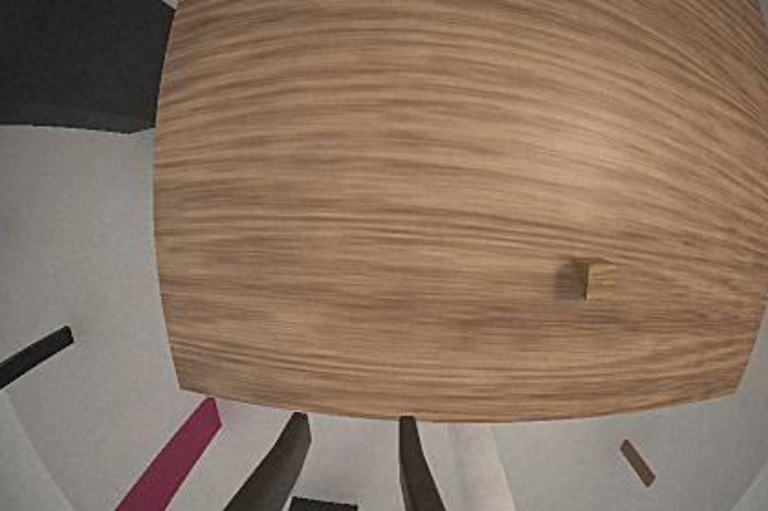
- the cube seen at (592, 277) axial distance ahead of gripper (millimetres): 106
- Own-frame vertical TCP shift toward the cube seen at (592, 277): up
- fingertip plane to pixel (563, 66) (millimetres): 130
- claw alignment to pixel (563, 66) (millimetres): right: 160; up: 226
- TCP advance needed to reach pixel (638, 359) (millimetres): 135
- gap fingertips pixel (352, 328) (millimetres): 142
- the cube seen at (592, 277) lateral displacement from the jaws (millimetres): right: 175
